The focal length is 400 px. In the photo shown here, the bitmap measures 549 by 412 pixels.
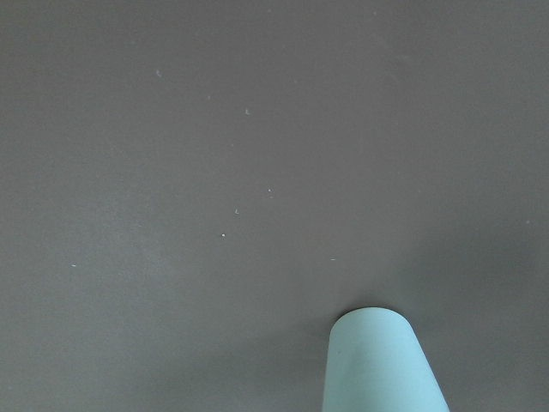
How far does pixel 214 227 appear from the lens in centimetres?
24.7

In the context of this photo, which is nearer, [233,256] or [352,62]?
[352,62]

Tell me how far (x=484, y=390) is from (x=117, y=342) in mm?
295

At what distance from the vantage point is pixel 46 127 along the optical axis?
0.217 metres

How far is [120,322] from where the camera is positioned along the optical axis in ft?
0.982

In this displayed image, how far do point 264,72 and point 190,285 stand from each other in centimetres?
15.3

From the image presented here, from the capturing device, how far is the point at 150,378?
1.100 ft

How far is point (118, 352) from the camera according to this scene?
319mm

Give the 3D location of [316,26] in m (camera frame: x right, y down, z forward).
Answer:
(0.019, -0.083, 0.183)

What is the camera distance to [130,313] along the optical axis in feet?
0.964

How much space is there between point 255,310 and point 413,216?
0.127 m

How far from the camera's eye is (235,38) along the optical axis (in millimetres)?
188

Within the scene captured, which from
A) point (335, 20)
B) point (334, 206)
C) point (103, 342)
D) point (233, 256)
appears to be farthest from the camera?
point (103, 342)

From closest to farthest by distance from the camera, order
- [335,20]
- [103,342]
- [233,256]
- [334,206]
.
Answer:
1. [335,20]
2. [334,206]
3. [233,256]
4. [103,342]

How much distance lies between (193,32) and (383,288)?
19.3 cm

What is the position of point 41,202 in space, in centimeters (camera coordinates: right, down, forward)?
(-14.3, -0.3, 24.4)

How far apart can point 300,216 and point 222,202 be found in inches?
1.86

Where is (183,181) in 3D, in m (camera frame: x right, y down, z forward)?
(-0.053, -0.015, 0.231)

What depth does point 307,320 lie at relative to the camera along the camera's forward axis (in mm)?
287

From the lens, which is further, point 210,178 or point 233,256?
point 233,256

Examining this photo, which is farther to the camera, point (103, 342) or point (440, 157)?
point (103, 342)

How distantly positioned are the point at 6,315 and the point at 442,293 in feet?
1.049

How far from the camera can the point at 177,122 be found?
211mm
